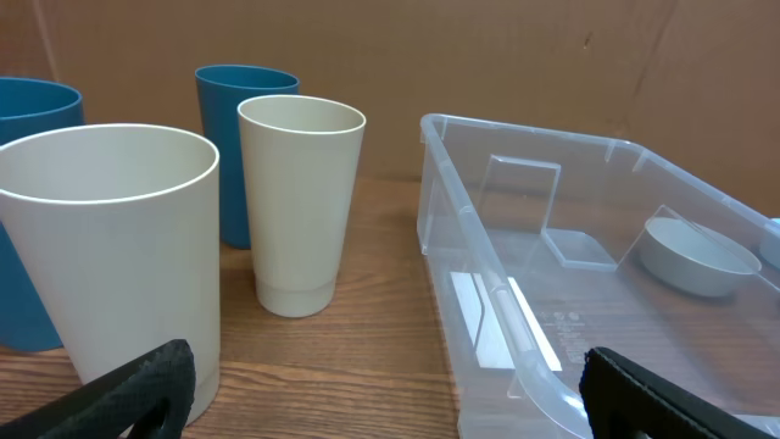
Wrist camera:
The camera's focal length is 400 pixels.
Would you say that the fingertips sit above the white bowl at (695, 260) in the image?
No.
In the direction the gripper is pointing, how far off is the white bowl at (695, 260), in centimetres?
26.1 centimetres.
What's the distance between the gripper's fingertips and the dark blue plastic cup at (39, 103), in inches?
12.3 inches.
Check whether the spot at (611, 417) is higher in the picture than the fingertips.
No.
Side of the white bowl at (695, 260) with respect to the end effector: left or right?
Right.
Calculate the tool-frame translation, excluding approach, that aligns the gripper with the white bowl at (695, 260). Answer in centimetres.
Right 30.1 centimetres and down 13.3 centimetres.
